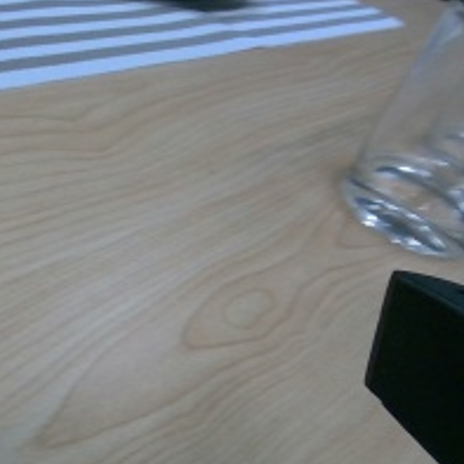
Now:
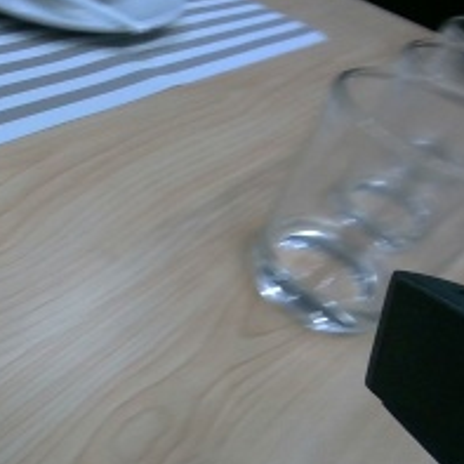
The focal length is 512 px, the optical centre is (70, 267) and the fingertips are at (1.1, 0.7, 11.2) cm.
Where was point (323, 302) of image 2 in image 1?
[416, 228]
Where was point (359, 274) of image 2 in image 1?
[453, 205]
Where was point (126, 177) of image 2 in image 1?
[218, 112]
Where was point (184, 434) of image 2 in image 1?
[289, 314]
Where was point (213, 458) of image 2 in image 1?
[317, 335]
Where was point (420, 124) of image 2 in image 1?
out of view
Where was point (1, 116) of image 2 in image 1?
[100, 52]
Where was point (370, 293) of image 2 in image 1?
out of view
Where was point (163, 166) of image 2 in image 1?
[253, 107]
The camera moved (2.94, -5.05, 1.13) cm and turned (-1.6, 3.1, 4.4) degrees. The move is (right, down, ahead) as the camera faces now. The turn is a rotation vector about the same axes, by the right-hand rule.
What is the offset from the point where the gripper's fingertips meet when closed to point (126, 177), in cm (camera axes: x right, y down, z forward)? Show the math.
Match in image 1: (218, 112)
Lens distortion: small
With the camera's turn undone = (218, 112) rotated by (1.6, -3.1, -4.4) degrees = (177, 89)
Disparity in y = 89 - 177 = -88 px
Pixels from centre = 89 - 267 = -178 px
Depth = (focal length * move down - pixels from centre * move ahead) / disparity = (512 * (-5.05) - (-178) * 1.13) / (-88) = (-2585.6 - (-201.14)) / (-88) = -2384.46 / (-88) = 27.1 cm
Right of the camera = (x - centre x) * depth / focal length = (126 - 70) * 27.1 / 512 = 3.0 cm
Down from the camera = (y - centre y) * depth / focal length = (177 - 267) * 27.1 / 512 = -4.8 cm
Offset = (right, down, depth) - fingertips = (3.0, -4.8, 27.1) - (1.1, 0.7, 11.2) = (1.9, -5.5, 15.9) cm
Between the fingers? no
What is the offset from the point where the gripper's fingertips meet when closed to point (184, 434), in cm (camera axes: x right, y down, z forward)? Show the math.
Match in image 1: (289, 314)
Lens distortion: small
With the camera's turn undone = (289, 314) rotated by (1.6, -3.1, -4.4) degrees = (259, 283)
Disparity in y = 283 - 434 = -151 px
Pixels from centre = 283 - 267 = 16 px
Depth = (focal length * move down - pixels from centre * move ahead) / disparity = (512 * (-5.05) - 16 * 1.13) / (-151) = (-2585.6 - 18.08) / (-151) = -2603.68 / (-151) = 17.2 cm
Right of the camera = (x - centre x) * depth / focal length = (184 - 70) * 17.2 / 512 = 3.8 cm
Down from the camera = (y - centre y) * depth / focal length = (434 - 267) * 17.2 / 512 = 5.6 cm
Offset = (right, down, depth) - fingertips = (3.8, 5.6, 17.2) - (1.1, 0.7, 11.2) = (2.7, 4.9, 6.0) cm
Between the fingers? no
